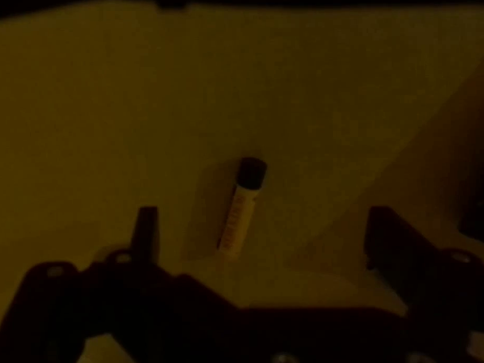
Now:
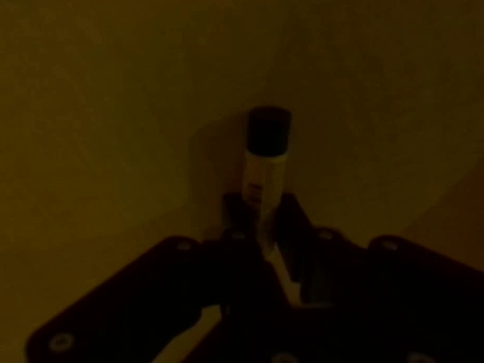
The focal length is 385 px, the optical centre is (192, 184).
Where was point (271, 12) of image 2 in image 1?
[226, 98]
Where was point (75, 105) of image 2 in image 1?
[91, 137]
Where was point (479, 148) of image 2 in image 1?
[354, 201]
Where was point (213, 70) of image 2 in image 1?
[186, 127]
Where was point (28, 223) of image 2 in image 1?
[40, 214]
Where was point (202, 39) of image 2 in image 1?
[181, 108]
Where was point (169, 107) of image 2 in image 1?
[154, 147]
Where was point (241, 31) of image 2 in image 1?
[206, 106]
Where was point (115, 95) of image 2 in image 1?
[119, 134]
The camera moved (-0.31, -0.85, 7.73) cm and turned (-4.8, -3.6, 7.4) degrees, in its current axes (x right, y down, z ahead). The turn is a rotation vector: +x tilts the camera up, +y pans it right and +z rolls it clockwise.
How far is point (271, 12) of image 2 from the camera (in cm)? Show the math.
Match in image 1: (226, 98)
Lens distortion: small
Without the rotation = (226, 98) rotated by (4.8, 3.6, -7.4) degrees = (238, 57)
Shift in y = 57 - 12 = 45 px
Pixels from centre = 57 - 184 = -127 px
Depth = (focal length * move down - pixels from centre * move ahead) / shift = (385 * (-0.85) - (-127) * 7.73) / 45 = (-327.25 - (-981.71)) / 45 = 654.46 / 45 = 14.5 cm
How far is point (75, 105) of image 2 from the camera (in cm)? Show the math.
Match in image 1: (91, 137)
Lens distortion: small
Without the rotation = (91, 137) rotated by (4.8, 3.6, -7.4) degrees = (108, 117)
Shift in x = 108 - 75 = 33 px
Pixels from centre = 108 - 192 = -84 px
Depth = (focal length * move right - pixels from centre * move ahead) / shift = (385 * (-0.31) - (-84) * 7.73) / 33 = (-119.35 - (-649.32)) / 33 = 529.97 / 33 = 16.1 cm
